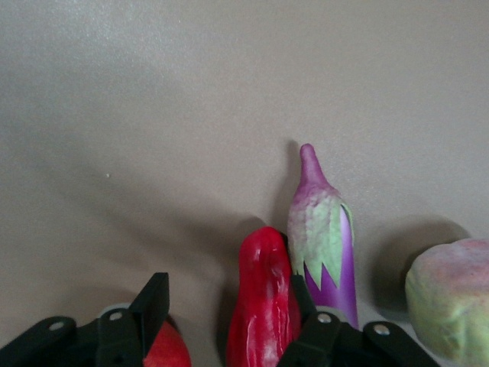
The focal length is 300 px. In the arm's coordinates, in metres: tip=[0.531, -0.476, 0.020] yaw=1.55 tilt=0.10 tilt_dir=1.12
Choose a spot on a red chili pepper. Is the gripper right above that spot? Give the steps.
Red chili pepper: at (263, 306)
Going straight down, the gripper lands at: (227, 279)
Offset right in the image ≈ 0.019 m
Offset up in the image ≈ -0.003 m
Image right, in the arm's axes = (cos(yaw), sin(yaw)) = (cos(1.55), sin(1.55)) = (0.021, 1.000)
Image up, in the arm's axes = (-sin(yaw), cos(yaw)) = (-1.000, 0.021)
Move = offset right * image right + offset up * image up = 0.019 * (0.021, 1.000) + (-0.003) * (-1.000, 0.021) = (0.003, 0.019) m
Target = tip + move = (0.531, -0.476) + (0.003, 0.019) = (0.534, -0.457) m
Length of the move = sqrt(0.003^2 + 0.019^2) = 0.019 m
Lined up (within 0.02 m)? 0.019 < 0.02, so yes
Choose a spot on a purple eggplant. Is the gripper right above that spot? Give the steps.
Purple eggplant: at (325, 238)
Going straight down, the gripper lands at: (227, 279)
Offset right in the image ≈ 0.051 m
Offset up in the image ≈ 0.035 m
Image right, in the arm's axes = (cos(yaw), sin(yaw)) = (cos(1.55), sin(1.55)) = (0.021, 1.000)
Image up, in the arm's axes = (-sin(yaw), cos(yaw)) = (-1.000, 0.021)
Move = offset right * image right + offset up * image up = 0.051 * (0.021, 1.000) + 0.035 * (-1.000, 0.021) = (-0.034, 0.052) m
Target = tip + move = (0.531, -0.476) + (-0.034, 0.052) = (0.497, -0.424) m
Length of the move = sqrt((-0.034)^2 + 0.052^2) = 0.062 m
Lined up (within 0.02 m)? 0.062 >= 0.02, so no
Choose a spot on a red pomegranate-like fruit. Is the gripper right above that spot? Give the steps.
Red pomegranate-like fruit: at (165, 350)
Going straight down, the gripper lands at: (227, 279)
Offset right in the image ≈ -0.035 m
Offset up in the image ≈ -0.022 m
Image right, in the arm's axes = (cos(yaw), sin(yaw)) = (cos(1.55), sin(1.55)) = (0.021, 1.000)
Image up, in the arm's axes = (-sin(yaw), cos(yaw)) = (-1.000, 0.021)
Move = offset right * image right + offset up * image up = -0.035 * (0.021, 1.000) + (-0.022) * (-1.000, 0.021) = (0.021, -0.035) m
Target = tip + move = (0.531, -0.476) + (0.021, -0.035) = (0.552, -0.511) m
Length of the move = sqrt(0.021^2 + (-0.035)^2) = 0.041 m
Lined up (within 0.02 m)? 0.041 >= 0.02, so no
